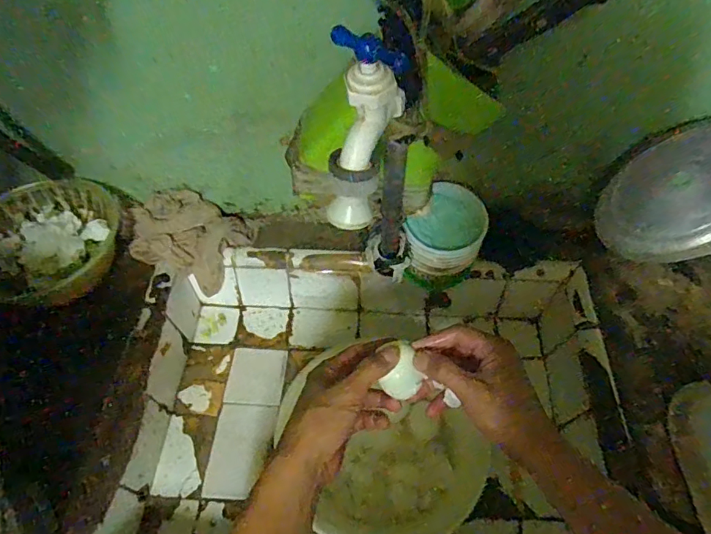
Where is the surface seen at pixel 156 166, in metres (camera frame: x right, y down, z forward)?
(-0.284, -0.144, 0.691)

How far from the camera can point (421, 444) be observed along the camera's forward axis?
0.633m

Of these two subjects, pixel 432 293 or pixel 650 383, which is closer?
pixel 650 383

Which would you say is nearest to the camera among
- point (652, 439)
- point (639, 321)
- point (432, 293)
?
point (652, 439)

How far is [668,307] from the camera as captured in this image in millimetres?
680

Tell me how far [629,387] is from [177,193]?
26.47 inches

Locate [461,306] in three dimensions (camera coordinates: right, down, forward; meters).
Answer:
(0.170, 0.063, 0.773)

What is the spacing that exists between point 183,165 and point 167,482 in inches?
17.02

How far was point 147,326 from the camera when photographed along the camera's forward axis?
0.654 m

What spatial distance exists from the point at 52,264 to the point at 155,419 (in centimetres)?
24.9

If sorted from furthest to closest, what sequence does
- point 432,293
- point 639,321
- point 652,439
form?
1. point 432,293
2. point 639,321
3. point 652,439

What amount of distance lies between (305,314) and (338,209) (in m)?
0.433

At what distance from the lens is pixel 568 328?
2.296 ft

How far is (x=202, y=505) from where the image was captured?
619mm

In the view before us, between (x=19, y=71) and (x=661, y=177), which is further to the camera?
(x=661, y=177)

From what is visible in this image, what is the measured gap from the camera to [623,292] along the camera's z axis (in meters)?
0.700

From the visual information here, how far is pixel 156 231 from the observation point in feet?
2.312

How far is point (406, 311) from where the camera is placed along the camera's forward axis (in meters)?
0.787

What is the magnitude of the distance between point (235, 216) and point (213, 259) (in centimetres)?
7.3

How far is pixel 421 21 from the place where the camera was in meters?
0.380

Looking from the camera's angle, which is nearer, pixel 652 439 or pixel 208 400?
pixel 652 439

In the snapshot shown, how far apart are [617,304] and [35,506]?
0.748 m

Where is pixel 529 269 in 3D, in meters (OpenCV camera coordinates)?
(0.259, 0.004, 0.720)
